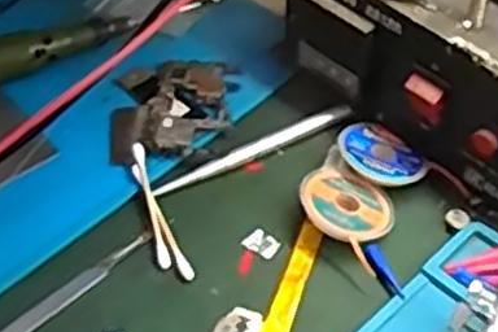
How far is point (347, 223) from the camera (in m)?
0.42
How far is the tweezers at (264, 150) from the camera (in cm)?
45.4
